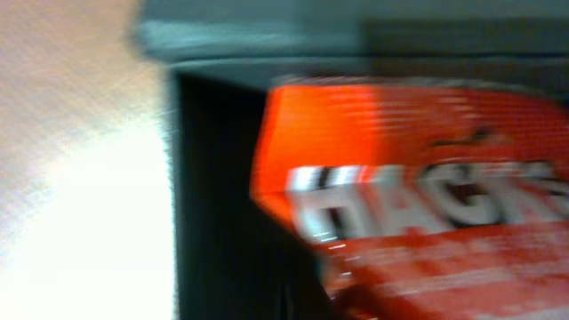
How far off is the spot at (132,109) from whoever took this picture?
0.132 metres from the camera.
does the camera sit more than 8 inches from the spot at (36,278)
no
